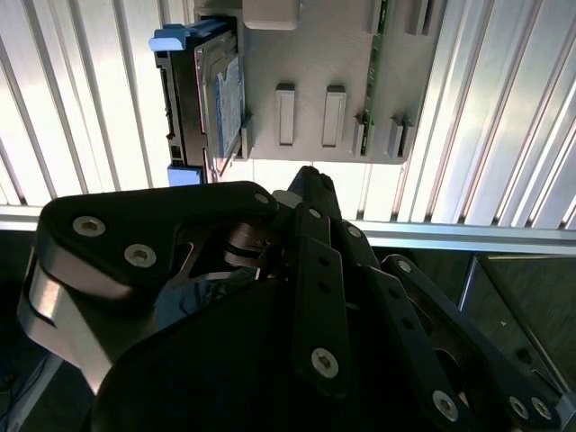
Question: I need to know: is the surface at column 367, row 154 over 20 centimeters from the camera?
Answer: Yes

